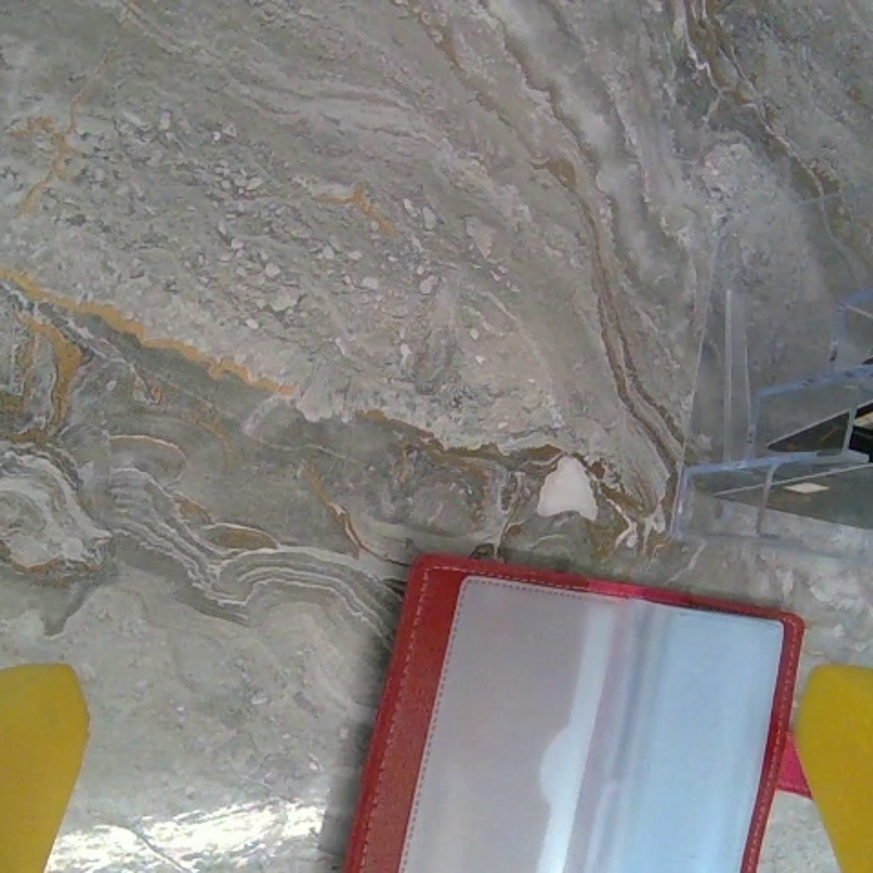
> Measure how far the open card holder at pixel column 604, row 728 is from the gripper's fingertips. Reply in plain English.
Right now, the open card holder is 0.137 m from the gripper tips.
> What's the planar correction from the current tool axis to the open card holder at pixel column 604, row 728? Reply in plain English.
The alignment correction needed for the open card holder at pixel column 604, row 728 in the end effector's frame is 0.049 m right and 0.096 m down.
